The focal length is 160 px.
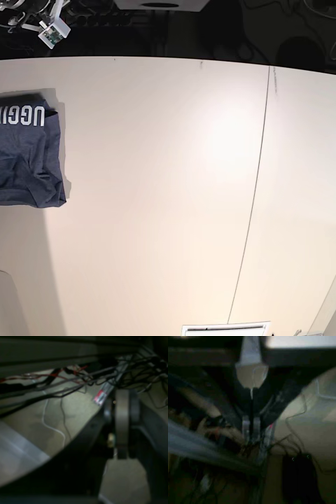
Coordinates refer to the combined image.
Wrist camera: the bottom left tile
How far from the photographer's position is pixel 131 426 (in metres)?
0.09

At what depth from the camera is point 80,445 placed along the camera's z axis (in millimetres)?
73

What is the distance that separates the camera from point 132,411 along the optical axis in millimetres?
86

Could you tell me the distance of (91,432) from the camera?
0.08m

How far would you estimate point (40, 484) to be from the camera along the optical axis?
0.06 metres

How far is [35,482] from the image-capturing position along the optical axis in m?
0.06

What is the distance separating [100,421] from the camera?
0.09 m

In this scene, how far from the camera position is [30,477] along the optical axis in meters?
0.06

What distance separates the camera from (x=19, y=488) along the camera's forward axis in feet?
0.18
